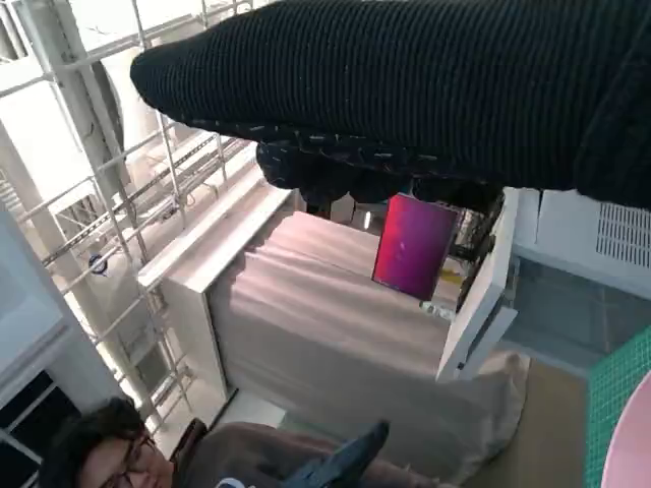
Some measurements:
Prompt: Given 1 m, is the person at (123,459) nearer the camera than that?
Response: Yes

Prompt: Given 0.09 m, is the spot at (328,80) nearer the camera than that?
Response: Yes

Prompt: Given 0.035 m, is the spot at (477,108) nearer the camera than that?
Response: No

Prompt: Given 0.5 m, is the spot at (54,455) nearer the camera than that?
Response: No

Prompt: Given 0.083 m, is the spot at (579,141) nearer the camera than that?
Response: Yes

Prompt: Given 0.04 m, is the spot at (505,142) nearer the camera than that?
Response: No

